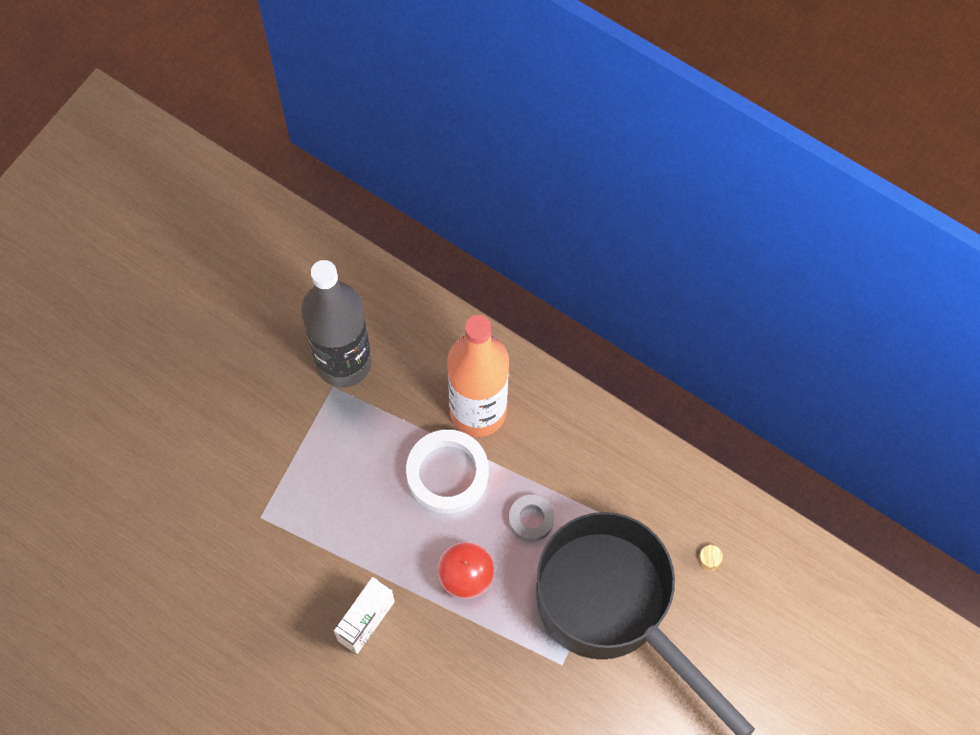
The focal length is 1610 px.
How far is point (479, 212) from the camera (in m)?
2.88
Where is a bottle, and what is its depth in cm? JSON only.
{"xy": [336, 328], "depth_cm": 198.4}
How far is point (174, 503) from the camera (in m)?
2.11
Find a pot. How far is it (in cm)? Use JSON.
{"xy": [616, 598], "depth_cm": 206.8}
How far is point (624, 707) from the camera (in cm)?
202.5
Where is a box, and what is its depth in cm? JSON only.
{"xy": [364, 615], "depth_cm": 198.8}
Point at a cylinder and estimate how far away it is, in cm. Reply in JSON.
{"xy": [710, 558], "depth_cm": 206.8}
